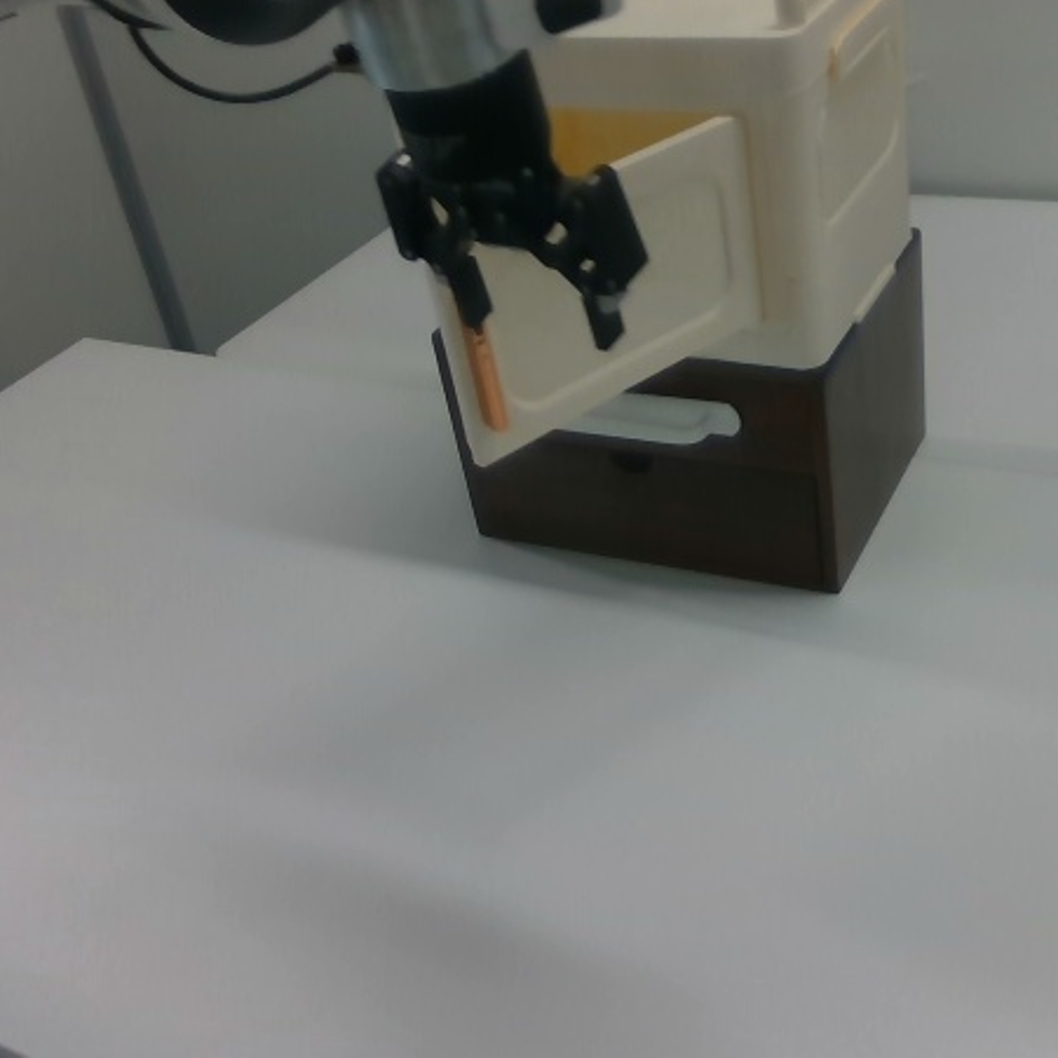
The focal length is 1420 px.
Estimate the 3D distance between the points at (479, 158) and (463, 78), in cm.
3.9
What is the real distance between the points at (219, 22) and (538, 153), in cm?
18.3
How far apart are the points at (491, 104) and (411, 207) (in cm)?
11.7
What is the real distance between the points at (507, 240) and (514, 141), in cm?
6.8
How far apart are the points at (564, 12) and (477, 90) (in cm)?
5.5
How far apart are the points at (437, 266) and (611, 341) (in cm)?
10.8
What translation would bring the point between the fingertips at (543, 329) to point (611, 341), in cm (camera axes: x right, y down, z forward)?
3.9, 1.0, -2.8
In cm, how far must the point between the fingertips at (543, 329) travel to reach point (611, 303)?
6.3
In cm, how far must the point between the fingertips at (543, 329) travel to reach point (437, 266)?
6.8
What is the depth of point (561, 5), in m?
0.667
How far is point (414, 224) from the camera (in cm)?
78.7
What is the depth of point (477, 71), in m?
0.677
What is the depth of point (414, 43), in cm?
65.0
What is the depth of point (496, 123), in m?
0.688
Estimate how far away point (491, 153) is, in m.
0.696
